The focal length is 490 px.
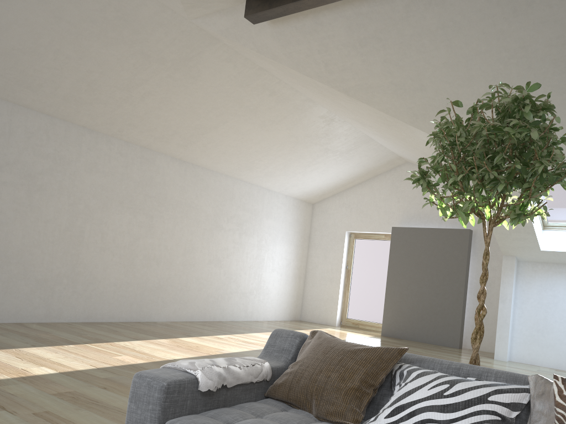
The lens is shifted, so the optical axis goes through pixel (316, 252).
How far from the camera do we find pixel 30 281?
21.2 ft

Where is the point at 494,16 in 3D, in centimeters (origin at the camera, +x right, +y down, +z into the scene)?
(154, -205, 425)

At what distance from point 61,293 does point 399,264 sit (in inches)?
240

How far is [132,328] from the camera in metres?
7.00

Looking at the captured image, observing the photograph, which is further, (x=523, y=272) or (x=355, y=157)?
(x=355, y=157)

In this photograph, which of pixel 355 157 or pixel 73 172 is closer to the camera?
pixel 73 172

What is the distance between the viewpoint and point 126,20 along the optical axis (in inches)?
208

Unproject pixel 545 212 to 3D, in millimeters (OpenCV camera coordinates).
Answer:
(1121, -198, 2409)

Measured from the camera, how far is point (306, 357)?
2.18m

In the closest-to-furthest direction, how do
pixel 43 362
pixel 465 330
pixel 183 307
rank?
pixel 43 362, pixel 183 307, pixel 465 330

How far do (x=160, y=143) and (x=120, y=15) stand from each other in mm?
2713

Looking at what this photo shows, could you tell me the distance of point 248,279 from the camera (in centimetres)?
995

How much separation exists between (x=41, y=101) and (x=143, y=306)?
3348mm

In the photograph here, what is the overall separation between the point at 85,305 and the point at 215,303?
2575 millimetres

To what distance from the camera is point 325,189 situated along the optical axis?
1093 centimetres

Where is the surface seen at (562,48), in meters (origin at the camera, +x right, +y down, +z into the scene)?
(2.17, -1.80, 4.32)

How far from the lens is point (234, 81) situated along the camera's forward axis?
6656 mm

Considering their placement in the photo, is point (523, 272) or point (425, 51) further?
point (523, 272)

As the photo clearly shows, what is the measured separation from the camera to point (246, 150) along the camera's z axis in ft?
28.1

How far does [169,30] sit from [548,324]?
6.85 m

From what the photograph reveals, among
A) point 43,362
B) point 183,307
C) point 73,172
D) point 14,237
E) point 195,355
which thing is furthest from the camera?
point 183,307

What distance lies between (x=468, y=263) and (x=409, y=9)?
18.8ft

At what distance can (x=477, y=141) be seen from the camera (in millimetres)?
2418
